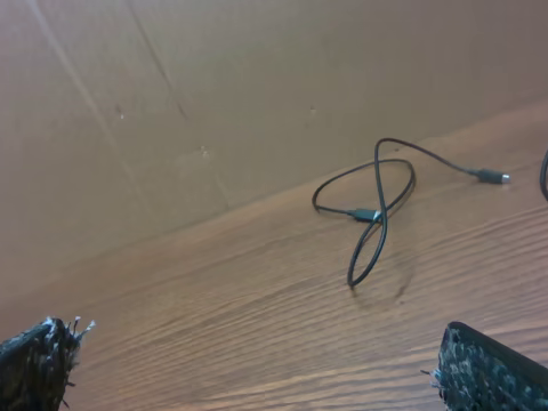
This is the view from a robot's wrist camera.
Does the camera see point (148, 262) from a shorter distance than point (196, 317)? No
What depth does the camera see point (502, 142) at? No need to be exact. 20 inches
From the camera, how far is point (32, 230)? No need to be exact. 28 inches
Of point (520, 30) and point (122, 166), which lies nearer to the camera? Point (520, 30)
Estimate the camera's range to point (212, 240). No need to be exact. 23 inches
How far is point (148, 262) located from point (122, 166)? No need to be exact. 7 inches
